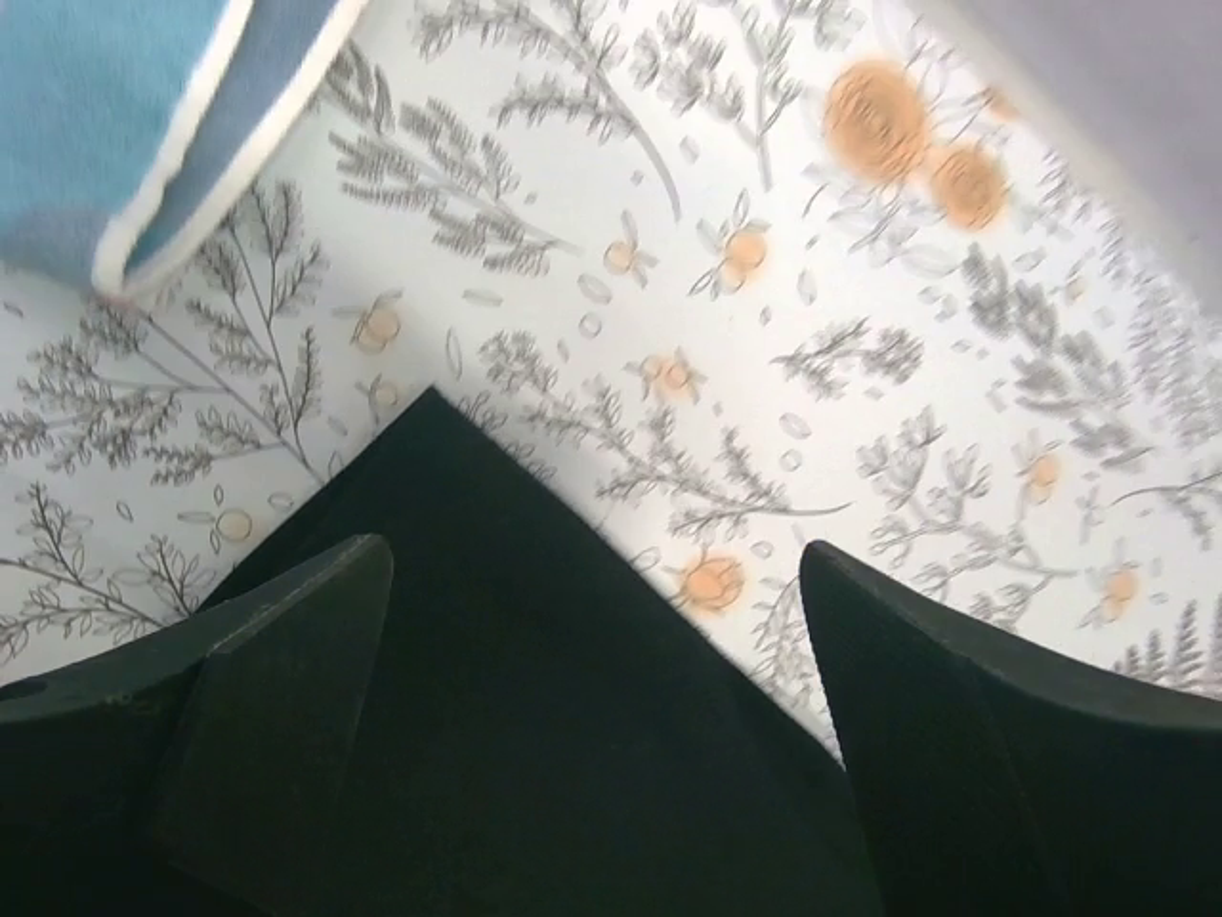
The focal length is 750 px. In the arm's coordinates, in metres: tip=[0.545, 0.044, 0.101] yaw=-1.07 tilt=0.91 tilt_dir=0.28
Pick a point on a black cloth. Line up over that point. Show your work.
Black cloth: at (566, 759)
Spot straight below the gripper: (521, 525)
Gap right in the image ~ 0.015 m
Gap up in the image ~ -0.073 m
Image right, in the arm's axes = (cos(yaw), sin(yaw)) = (cos(-1.07), sin(-1.07)) = (0.480, -0.877)
Image up, in the arm's axes = (-sin(yaw), cos(yaw)) = (0.877, 0.480)
Move = gap right * image right + gap up * image up = 0.015 * (0.480, -0.877) + (-0.073) * (0.877, 0.480) = (-0.057, -0.048) m
New position = tip + move = (0.545, 0.044) + (-0.057, -0.048) = (0.488, -0.004) m
Length of the move = sqrt((-0.057)**2 + (-0.048)**2) = 0.075 m
Already lined up (within 0.02 m)? 0.075 >= 0.02, so no
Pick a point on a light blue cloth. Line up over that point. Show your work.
Light blue cloth: at (96, 75)
Spot straight below the gripper: (521, 525)
Gap right in the image ~ -0.107 m
Gap up in the image ~ 0.112 m
Image right, in the arm's axes = (cos(yaw), sin(yaw)) = (cos(-1.07), sin(-1.07)) = (0.480, -0.877)
Image up, in the arm's axes = (-sin(yaw), cos(yaw)) = (0.877, 0.480)
Move = gap right * image right + gap up * image up = -0.107 * (0.480, -0.877) + 0.112 * (0.877, 0.480) = (0.047, 0.148) m
New position = tip + move = (0.545, 0.044) + (0.047, 0.148) = (0.592, 0.192) m
Length of the move = sqrt(0.047**2 + 0.148**2) = 0.155 m
Already lined up (within 0.02 m)? 0.155 >= 0.02, so no
